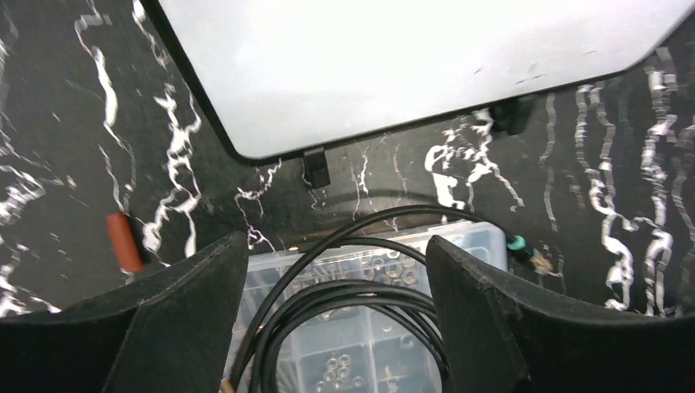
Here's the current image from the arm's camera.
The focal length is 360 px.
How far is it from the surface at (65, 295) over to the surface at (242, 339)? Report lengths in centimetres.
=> Roughly 14.1 cm.
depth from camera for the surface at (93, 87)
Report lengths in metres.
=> Roughly 0.234 m.
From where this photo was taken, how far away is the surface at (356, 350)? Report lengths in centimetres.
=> Roughly 23.9 cm.
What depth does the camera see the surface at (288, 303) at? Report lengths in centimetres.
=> Roughly 21.1 cm.
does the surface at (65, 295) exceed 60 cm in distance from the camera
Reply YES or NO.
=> NO.
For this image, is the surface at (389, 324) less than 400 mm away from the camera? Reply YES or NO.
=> YES.
